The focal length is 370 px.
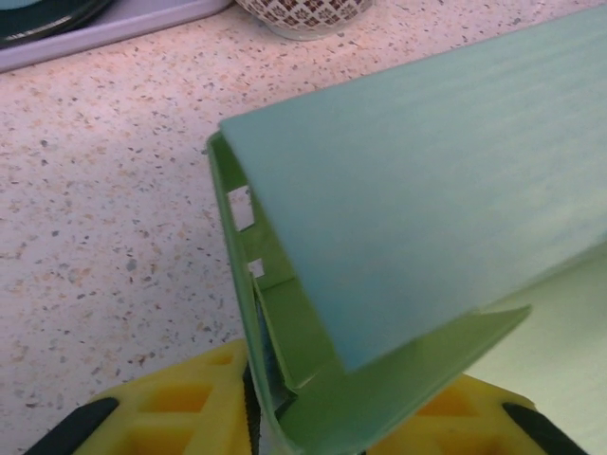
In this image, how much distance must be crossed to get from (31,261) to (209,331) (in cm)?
8.3

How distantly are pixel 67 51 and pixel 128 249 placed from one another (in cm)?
12.7

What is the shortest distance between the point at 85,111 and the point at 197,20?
87 mm

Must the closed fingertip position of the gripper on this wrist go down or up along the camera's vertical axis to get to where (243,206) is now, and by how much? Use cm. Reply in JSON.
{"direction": "up", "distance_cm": 4.4}

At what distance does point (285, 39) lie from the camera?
0.214 metres

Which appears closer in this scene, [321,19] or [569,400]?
[569,400]

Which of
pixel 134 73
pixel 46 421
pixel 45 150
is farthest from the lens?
pixel 134 73

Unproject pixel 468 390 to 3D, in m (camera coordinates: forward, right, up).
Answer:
(0.066, 0.030, -0.030)

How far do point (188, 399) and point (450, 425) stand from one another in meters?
0.048

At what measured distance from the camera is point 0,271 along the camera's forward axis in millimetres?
152

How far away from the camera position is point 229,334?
0.142 m

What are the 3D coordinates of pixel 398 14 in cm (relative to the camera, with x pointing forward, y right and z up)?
(22.4, 5.8, 13.0)

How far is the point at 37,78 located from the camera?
199 mm

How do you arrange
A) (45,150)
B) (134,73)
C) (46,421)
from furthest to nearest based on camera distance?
(134,73)
(45,150)
(46,421)

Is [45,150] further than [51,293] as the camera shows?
Yes

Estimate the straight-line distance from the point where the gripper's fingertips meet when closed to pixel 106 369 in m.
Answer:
0.088

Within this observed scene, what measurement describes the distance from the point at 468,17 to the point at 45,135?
24.8 centimetres

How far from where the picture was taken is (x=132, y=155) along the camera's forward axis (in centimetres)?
17.7

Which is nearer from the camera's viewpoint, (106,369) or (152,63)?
(106,369)

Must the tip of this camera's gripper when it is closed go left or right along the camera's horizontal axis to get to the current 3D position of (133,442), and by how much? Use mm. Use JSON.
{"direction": "left", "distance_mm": 28}

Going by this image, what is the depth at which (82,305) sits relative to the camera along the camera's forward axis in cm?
14.6

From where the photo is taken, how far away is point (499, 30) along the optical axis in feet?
0.719

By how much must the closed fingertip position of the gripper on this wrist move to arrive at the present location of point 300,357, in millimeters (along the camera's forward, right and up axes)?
(38, -2, -12)

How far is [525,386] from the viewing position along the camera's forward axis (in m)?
0.132

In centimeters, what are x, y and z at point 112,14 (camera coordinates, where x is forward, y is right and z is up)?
(21.2, -11.1, 12.3)

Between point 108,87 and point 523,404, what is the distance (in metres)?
0.222

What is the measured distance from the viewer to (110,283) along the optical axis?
150 mm
